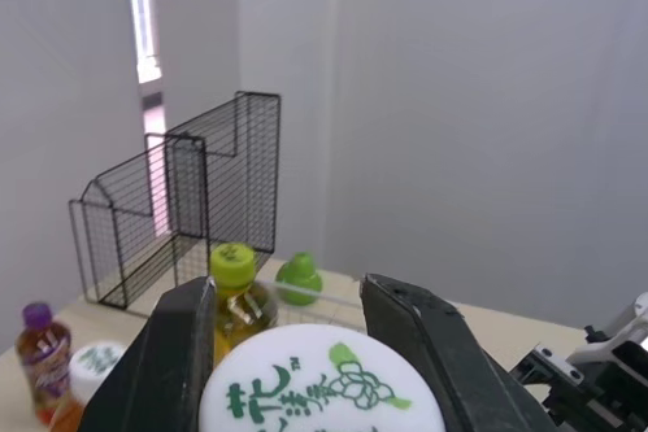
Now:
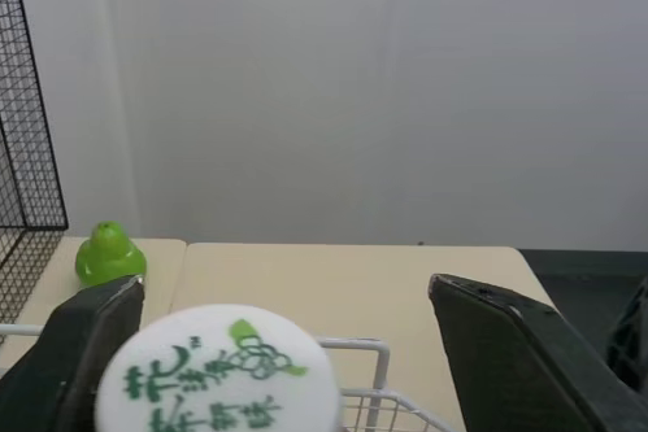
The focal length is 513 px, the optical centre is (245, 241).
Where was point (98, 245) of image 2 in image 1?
[294, 267]
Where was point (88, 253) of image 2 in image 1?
[287, 271]
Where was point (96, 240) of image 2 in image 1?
[294, 263]
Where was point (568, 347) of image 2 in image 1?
on the gripper
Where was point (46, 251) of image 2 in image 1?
[258, 265]
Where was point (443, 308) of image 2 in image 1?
on the gripper
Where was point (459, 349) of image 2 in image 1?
on the gripper
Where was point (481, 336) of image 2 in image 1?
on the gripper
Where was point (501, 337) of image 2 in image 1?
on the gripper
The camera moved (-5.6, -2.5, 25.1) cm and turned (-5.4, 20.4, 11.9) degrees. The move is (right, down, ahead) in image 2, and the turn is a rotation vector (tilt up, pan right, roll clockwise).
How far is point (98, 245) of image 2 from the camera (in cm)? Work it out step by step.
In image 1: (294, 267)
Lens distortion: small
With the camera's turn undone = (294, 267) rotated by (5.4, -20.4, -11.9) degrees = (109, 227)
Disparity in y = 227 - 245 = -18 px
Pixels from centre = 227 - 241 = -14 px
Depth = (focal length * move down - pixels from centre * move ahead) / disparity = (513 * (-2.5) - (-14) * 25.1) / (-18) = (-1282.5 - (-351.4)) / (-18) = -931.1 / (-18) = 51.7 cm
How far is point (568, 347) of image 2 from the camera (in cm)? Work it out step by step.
In image 1: it moves with the camera, so can't triangulate
Depth by eye ≈ 6.6 cm
